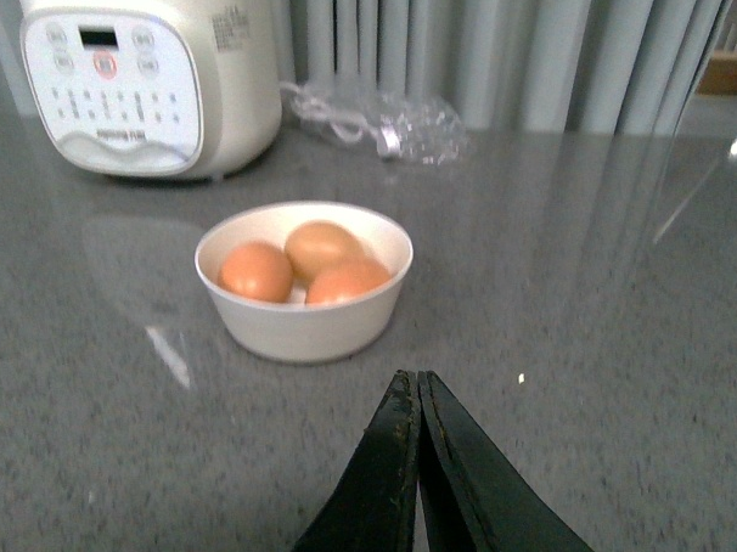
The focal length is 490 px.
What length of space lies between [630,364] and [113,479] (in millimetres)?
259

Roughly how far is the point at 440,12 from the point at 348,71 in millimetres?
138

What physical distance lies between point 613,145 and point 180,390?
61.2 cm

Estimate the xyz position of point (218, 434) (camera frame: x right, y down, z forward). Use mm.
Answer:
(-68, 72, 217)

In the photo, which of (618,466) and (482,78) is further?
(482,78)

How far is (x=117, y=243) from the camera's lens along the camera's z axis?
0.369 meters

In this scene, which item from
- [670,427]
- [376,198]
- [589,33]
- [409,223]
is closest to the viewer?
[670,427]

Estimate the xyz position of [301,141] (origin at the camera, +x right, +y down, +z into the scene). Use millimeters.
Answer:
(-85, -169, 608)

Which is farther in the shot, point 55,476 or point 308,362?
point 308,362

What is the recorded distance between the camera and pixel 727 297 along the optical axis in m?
0.324

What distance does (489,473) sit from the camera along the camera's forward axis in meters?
0.070

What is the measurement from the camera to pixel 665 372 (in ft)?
0.849

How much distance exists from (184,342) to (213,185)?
24.6cm

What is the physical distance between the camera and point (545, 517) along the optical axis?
0.207 ft

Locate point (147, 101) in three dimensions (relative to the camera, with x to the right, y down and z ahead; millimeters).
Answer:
(-185, -146, 401)

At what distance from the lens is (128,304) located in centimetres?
30.2

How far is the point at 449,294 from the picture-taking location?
319 mm

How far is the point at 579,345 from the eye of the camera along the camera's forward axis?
0.906 ft

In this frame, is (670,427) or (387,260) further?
(387,260)

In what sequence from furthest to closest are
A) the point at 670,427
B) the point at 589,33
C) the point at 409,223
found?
1. the point at 589,33
2. the point at 409,223
3. the point at 670,427

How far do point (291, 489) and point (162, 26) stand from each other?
1.168 feet

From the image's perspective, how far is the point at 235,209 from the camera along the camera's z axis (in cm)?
42.9

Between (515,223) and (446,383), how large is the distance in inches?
8.49
